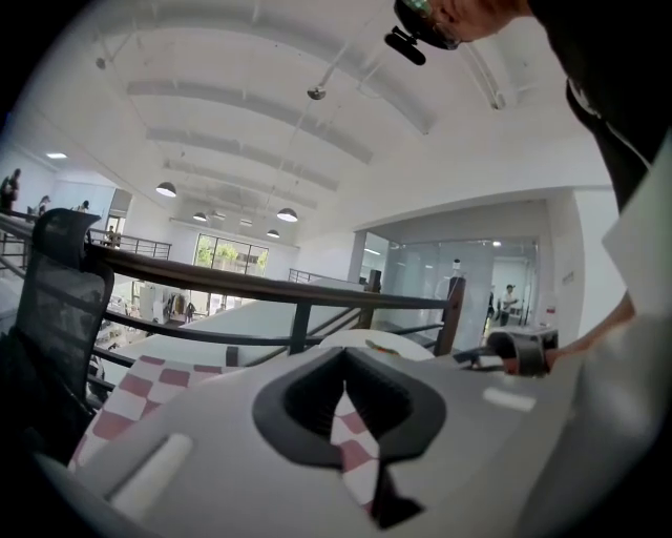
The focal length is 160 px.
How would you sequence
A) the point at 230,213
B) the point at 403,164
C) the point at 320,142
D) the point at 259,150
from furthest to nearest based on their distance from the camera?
the point at 230,213 > the point at 259,150 > the point at 320,142 > the point at 403,164

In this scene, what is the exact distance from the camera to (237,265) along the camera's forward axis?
4839mm

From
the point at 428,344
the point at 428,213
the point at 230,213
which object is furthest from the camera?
the point at 230,213

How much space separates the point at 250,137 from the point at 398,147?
3078 mm

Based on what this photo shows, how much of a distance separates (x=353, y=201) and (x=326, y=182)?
1.13m

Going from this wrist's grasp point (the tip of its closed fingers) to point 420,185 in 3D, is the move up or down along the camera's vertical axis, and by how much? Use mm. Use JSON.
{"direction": "up", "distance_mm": 1281}

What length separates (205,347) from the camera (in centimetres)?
131.9

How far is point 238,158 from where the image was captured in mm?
3036

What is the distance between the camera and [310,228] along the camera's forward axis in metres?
5.27

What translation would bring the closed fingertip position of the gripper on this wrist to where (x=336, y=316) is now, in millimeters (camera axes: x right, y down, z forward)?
(-55, 683, 2319)

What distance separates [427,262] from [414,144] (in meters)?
2.81

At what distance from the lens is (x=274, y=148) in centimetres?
294.2

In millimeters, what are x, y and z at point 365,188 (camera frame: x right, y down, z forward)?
(563, -1739, 3158)

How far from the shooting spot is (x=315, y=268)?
4.90 m

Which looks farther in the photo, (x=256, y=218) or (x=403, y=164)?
(x=256, y=218)

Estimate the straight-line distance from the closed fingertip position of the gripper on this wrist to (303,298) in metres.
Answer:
0.50

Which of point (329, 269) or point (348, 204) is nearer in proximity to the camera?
point (348, 204)

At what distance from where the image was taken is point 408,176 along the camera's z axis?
7.235ft

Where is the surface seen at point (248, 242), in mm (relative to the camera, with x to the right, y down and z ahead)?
(-3141, -954, 5000)

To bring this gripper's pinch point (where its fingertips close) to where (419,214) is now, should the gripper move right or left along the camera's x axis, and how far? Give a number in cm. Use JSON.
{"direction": "right", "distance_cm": 119.1}

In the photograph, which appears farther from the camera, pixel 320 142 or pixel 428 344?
pixel 320 142

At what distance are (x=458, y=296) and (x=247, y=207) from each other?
244.36 inches

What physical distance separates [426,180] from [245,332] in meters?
3.09

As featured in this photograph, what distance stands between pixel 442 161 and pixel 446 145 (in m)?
0.28

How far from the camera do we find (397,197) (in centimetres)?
237.6

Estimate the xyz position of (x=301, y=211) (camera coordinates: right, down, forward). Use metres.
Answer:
(-1.303, -2.016, 5.240)

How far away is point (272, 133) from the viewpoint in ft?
8.24
